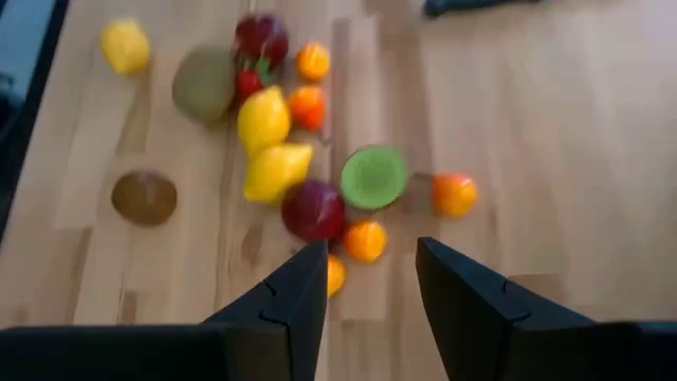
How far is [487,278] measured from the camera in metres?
0.075

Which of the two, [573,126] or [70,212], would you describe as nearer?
[573,126]

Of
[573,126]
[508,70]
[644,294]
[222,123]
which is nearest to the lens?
[644,294]

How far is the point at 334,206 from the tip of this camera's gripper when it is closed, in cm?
14.0

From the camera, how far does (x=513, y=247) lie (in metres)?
0.254

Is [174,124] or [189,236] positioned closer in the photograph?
[189,236]

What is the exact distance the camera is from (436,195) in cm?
25.8

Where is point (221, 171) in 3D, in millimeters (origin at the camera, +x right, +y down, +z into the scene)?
(-112, -17, 308)

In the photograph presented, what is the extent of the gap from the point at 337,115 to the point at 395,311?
0.172 m

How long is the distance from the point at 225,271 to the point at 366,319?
12.1 cm

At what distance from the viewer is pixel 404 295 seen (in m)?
0.256

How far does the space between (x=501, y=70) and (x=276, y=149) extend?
206 millimetres

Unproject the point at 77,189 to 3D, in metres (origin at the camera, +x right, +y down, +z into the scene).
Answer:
(-0.257, -0.001, 0.325)

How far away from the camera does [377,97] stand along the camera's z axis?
1.008 ft

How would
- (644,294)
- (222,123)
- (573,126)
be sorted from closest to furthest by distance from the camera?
(644,294) → (573,126) → (222,123)

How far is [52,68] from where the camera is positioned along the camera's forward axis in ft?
1.232

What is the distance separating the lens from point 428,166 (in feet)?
0.925

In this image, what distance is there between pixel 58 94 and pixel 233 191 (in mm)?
242

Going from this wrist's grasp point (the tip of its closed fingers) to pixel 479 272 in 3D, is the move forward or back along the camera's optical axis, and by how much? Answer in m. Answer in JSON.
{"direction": "back", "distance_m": 0.031}

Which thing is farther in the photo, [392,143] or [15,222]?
[15,222]

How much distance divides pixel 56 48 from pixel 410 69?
398 millimetres

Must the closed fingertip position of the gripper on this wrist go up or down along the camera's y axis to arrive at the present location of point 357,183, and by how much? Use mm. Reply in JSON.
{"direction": "up", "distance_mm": 24}

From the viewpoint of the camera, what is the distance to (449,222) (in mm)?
266

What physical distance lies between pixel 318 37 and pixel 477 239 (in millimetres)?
239

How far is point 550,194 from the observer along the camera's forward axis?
0.262m

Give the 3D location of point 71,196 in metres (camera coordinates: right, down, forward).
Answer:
(-0.263, 0.005, 0.324)

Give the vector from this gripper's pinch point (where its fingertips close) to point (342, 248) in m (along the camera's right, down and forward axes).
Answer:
(-0.013, 0.027, 0.163)
